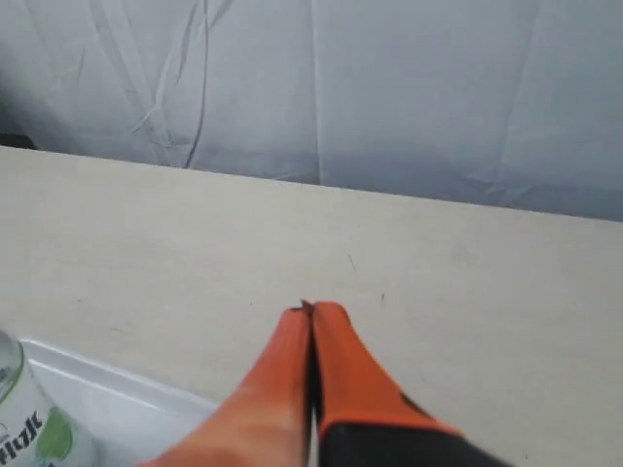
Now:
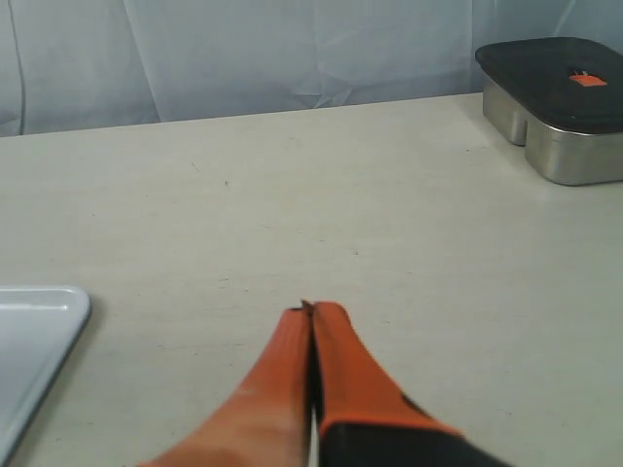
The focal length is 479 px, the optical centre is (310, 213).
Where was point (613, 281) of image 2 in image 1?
out of view
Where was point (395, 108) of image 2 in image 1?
[584, 232]
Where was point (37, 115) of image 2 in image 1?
[207, 145]
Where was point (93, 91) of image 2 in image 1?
[263, 136]
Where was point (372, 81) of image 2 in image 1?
[560, 183]
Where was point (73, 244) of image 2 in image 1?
[229, 341]
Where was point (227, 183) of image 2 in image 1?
[383, 298]
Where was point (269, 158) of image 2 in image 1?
[430, 272]
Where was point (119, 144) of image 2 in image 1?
[279, 207]
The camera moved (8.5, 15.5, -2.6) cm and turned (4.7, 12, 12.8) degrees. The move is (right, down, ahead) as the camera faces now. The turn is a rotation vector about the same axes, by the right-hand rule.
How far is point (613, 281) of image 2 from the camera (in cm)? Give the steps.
Same point in image 1: out of view, so can't triangulate
Depth by eye ≈ 36.3 cm
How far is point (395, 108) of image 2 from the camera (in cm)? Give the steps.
Same point in image 1: (584, 232)
Lens distortion: small
Corrected for the turn = (584, 232) rotated by (-4.7, -12, -12.8) degrees = (466, 222)
Disparity in y = 222 − 108 = 114 px
Pixels from centre = 222 − 213 = 9 px
Depth = (focal length × move down − pixels from centre × move ahead) ÷ disparity = (479 × 15.5 − 9 × (-2.6)) ÷ 114 = (7424.5 − (-23.4)) ÷ 114 = 7447.9 ÷ 114 = 65.3 cm
